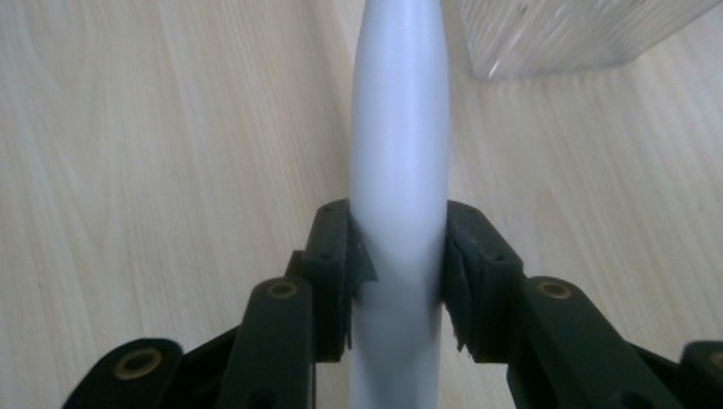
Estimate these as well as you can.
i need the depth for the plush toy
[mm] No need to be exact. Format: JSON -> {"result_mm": null}
So how far away from us is the spot at (578, 224) in this picture (mm)? No need to be exact. Format: JSON -> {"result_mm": 168}
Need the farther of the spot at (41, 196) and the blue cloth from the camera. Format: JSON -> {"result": null}
How far does the spot at (589, 171) sit from the spot at (495, 198) (mm)? No need to be exact. Format: JSON -> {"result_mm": 46}
Where along the depth axis is the white toothbrush-like handle, counting from the camera (mm)? No need to be exact. Format: JSON -> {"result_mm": 83}
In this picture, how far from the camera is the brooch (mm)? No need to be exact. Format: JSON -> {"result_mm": null}
